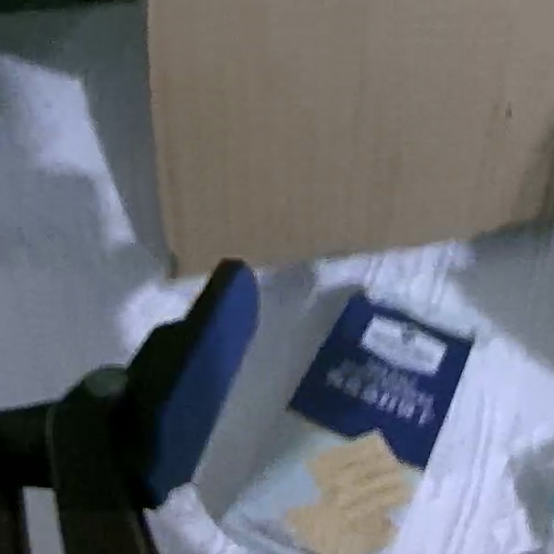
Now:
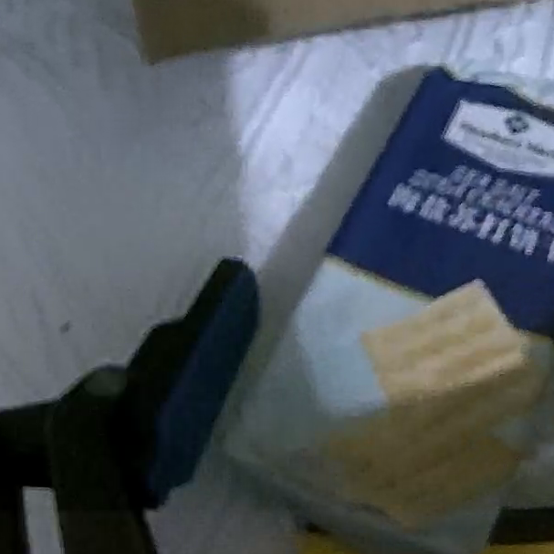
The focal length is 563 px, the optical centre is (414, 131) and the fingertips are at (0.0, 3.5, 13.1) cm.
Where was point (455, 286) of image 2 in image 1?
[363, 432]
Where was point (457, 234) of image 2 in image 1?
[366, 402]
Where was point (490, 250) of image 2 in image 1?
[385, 414]
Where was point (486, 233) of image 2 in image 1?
[383, 403]
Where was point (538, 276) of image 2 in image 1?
[412, 431]
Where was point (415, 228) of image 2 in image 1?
[340, 396]
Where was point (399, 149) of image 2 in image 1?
[332, 346]
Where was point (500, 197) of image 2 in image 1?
[393, 382]
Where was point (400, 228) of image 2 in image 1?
[331, 396]
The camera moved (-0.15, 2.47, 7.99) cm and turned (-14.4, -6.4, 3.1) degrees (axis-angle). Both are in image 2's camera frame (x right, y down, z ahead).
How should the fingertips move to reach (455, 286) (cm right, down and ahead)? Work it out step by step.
Match in image 1: (363, 432)
Lens distortion: too large to triangulate
Depth by eye ~ 10.8 cm
Right of the camera = (x - centre x) * depth / focal length = (455 - 414) * 10.8 / 563 = 0.8 cm
Down from the camera = (y - centre y) * depth / focal length = (286 - 131) * 10.8 / 563 = 3.0 cm
From the fingertips = (right, down, depth) - fingertips = (0.8, 3.0, 10.8) - (0.0, 3.5, 13.1) = (0.8, -0.5, -2.3) cm
Between the fingers? maybe
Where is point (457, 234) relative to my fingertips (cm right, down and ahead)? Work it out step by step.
Match in image 1: (366, 402)
Lens distortion: too large to triangulate
Depth by eye ~ 11.4 cm
Right of the camera = (x - centre x) * depth / focal length = (457 - 414) * 11.4 / 563 = 0.9 cm
Down from the camera = (y - centre y) * depth / focal length = (234 - 131) * 11.4 / 563 = 2.1 cm
From the fingertips = (right, down, depth) - fingertips = (0.9, 2.1, 11.4) - (0.0, 3.5, 13.1) = (0.9, -1.4, -1.7) cm
Between the fingers? maybe
